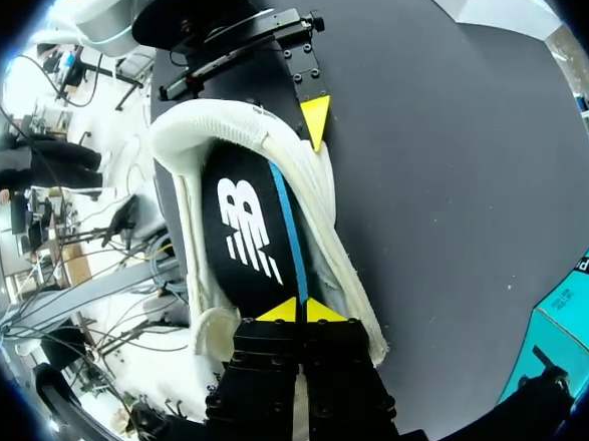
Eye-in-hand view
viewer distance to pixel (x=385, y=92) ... 14.5 cm
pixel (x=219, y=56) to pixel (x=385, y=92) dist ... 13.9 cm
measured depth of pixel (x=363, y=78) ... 14.8 cm
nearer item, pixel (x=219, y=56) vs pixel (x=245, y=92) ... pixel (x=219, y=56)
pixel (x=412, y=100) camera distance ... 14.0 cm
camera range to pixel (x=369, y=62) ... 14.4 cm
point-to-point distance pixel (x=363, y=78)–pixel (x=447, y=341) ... 26.9 cm
